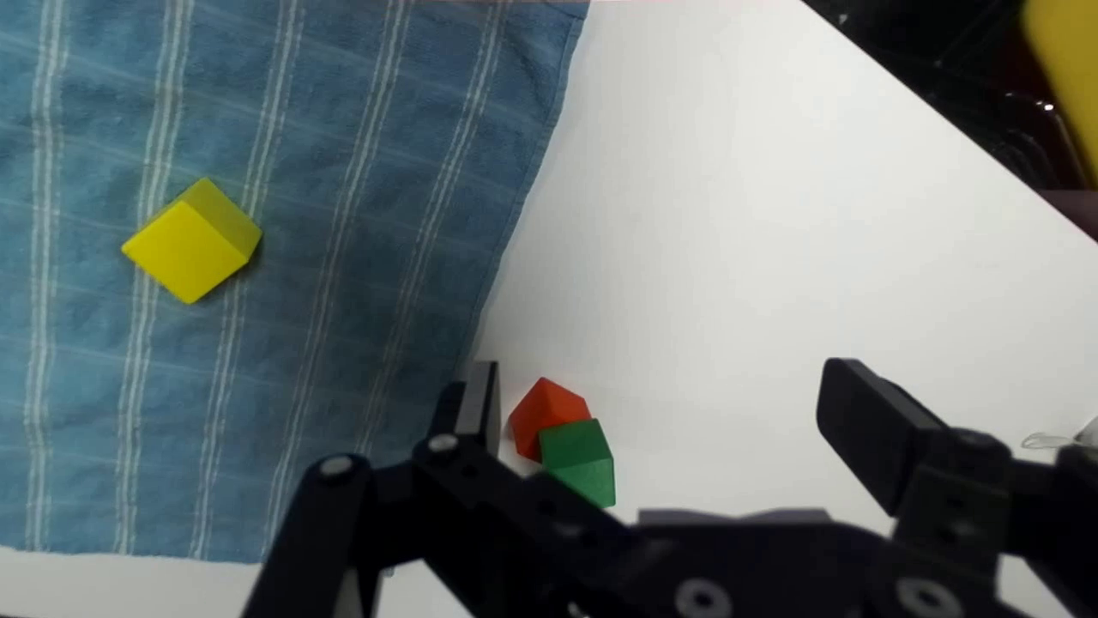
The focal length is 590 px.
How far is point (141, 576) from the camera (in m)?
0.524
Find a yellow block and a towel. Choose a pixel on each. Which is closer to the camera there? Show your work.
Yellow block: pixel (190, 245), depth ≈ 35.1 cm
Towel: pixel (359, 214), depth ≈ 40.5 cm
Depths: 35.1 < 40.5
Closer: yellow block
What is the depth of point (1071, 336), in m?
0.602
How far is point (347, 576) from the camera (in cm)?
8.4
